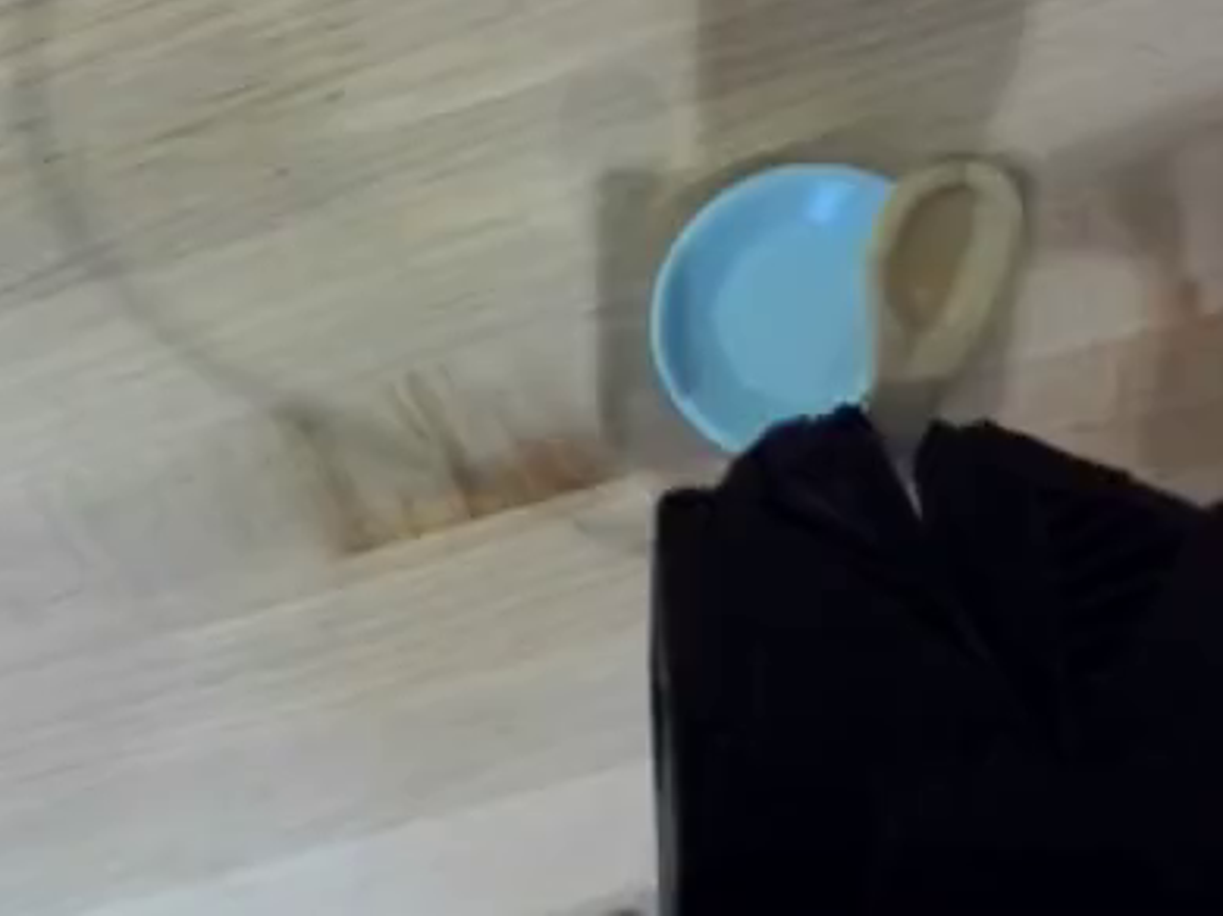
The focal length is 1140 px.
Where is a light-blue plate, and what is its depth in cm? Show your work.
Pixel: (760, 290)
Endpoints: (652, 295), (868, 315)
Apparent span = √((868 - 652)² + (315 - 295)²) = 217 px
Actual span ≈ 5.7 cm
Distance = focal length · actual span / apparent span = 1140 · 5.7 / 217 = 29.9 cm
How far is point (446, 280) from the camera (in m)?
0.289
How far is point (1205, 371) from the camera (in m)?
0.309
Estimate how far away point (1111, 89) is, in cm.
28.2
